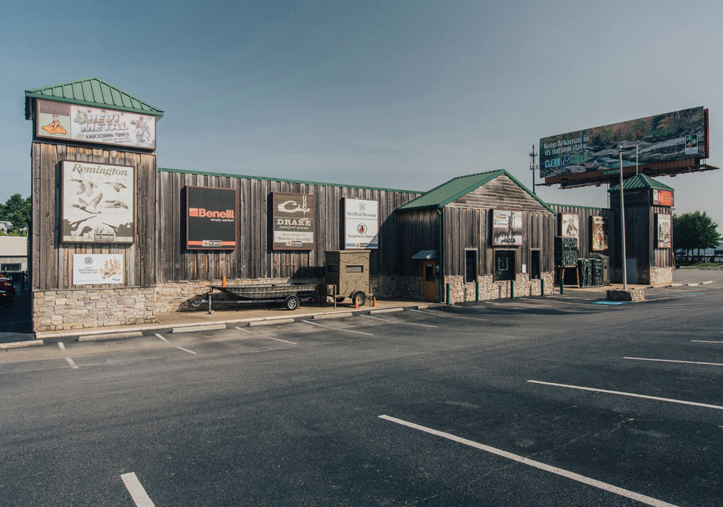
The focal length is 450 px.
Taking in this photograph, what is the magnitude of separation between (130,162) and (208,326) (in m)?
7.51

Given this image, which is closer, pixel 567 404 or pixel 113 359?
pixel 567 404

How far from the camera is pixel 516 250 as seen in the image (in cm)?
2986

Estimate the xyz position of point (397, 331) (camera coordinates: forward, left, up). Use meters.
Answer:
(17.42, -1.41, -3.02)

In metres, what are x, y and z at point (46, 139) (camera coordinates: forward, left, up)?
(17.05, 11.95, 4.33)

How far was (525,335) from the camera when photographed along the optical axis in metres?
15.8

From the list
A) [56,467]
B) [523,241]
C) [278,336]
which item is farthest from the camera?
[523,241]

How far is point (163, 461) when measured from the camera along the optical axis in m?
5.85

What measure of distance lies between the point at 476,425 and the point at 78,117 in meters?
18.3

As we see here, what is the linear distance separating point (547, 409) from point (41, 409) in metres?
8.90

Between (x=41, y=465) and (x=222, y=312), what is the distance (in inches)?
670

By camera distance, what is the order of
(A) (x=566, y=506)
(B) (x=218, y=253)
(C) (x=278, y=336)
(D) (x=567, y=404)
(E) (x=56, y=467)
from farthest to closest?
(B) (x=218, y=253)
(C) (x=278, y=336)
(D) (x=567, y=404)
(E) (x=56, y=467)
(A) (x=566, y=506)

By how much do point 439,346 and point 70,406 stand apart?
965 cm

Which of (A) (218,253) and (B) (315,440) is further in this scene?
(A) (218,253)

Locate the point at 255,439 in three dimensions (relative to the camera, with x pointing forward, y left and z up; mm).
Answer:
(6547, 1545, -2700)

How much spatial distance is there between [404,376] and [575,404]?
139 inches

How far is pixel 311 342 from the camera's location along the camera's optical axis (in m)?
15.1

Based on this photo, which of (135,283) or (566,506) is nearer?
(566,506)

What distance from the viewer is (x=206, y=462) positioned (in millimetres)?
5797

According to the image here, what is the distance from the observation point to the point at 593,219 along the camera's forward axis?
40.9 meters

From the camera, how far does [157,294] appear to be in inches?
861

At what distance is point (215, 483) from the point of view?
523cm

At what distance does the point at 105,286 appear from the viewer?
705 inches
